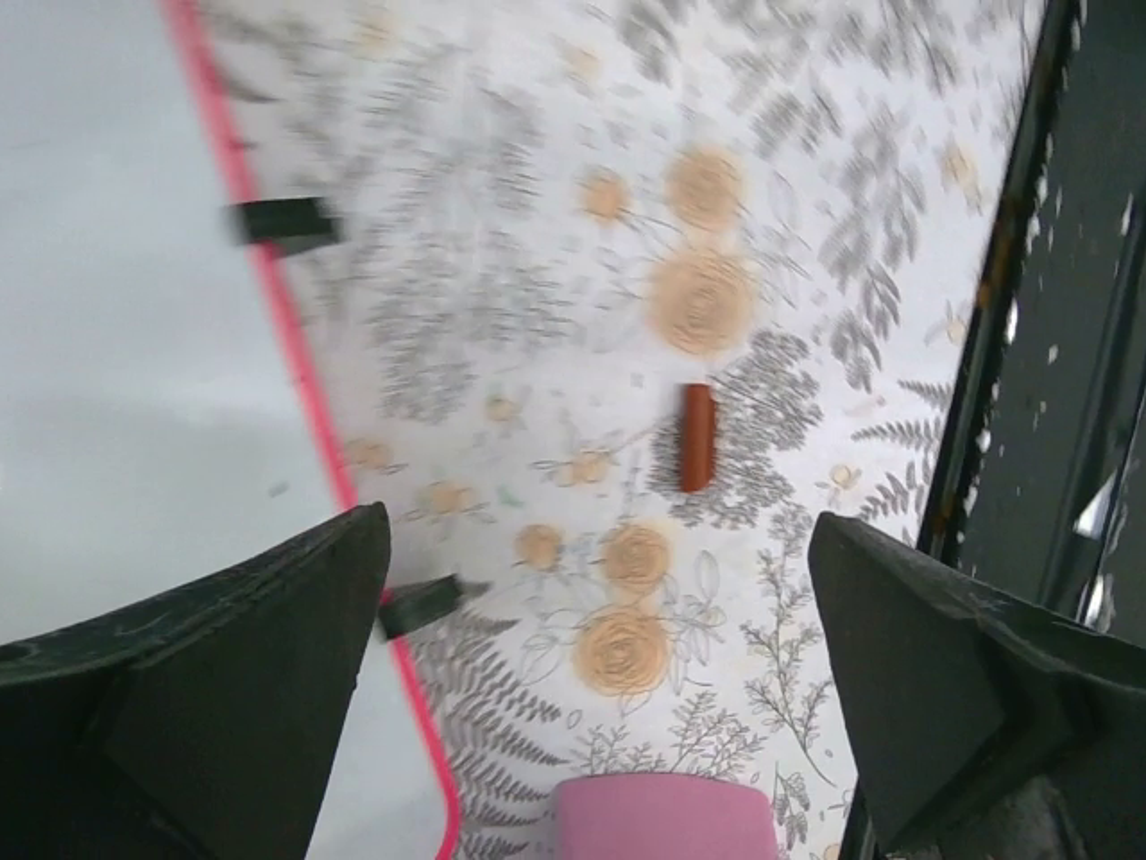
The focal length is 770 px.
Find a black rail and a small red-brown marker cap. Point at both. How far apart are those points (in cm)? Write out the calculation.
Black rail: pixel (1132, 323), depth ≈ 30.8 cm
Small red-brown marker cap: pixel (697, 436), depth ≈ 30.2 cm
Offset in the image plane ≈ 18.3 cm
Depth offset = 30.8 - 30.2 = 0.6 cm
Total distance = √(offset in the image plane² + depth offset²) = √(18.3² + 0.6²) = 18.3 cm
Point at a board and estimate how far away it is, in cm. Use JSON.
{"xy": [24, 323], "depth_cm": 21.2}
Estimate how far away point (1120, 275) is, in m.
0.305
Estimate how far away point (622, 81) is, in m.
0.286
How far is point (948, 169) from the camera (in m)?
0.297
